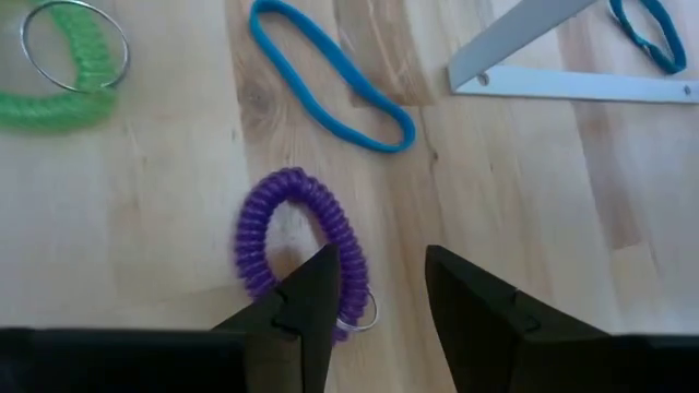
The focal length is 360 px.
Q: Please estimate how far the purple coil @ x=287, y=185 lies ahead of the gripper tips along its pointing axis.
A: roughly 0.9 inches
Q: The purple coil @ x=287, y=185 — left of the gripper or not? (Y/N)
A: Y
